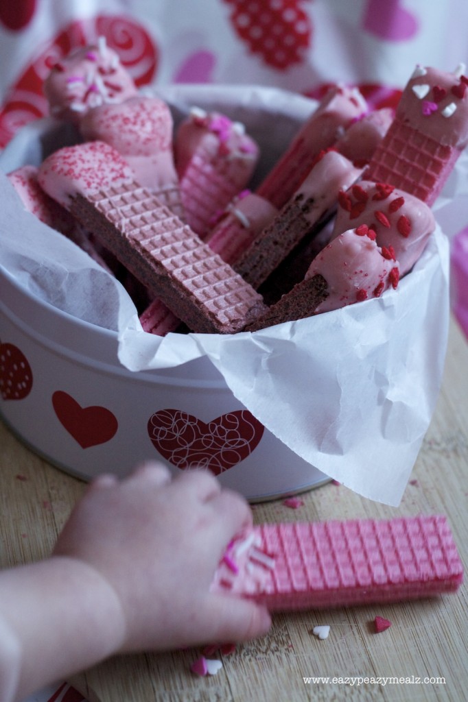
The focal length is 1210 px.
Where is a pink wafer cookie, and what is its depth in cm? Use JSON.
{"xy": [342, 563], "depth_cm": 34.9}
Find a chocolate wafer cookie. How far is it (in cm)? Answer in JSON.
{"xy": [150, 238], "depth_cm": 38.2}
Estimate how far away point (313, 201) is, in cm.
39.1
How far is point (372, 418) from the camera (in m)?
0.381
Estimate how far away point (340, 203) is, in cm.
38.2
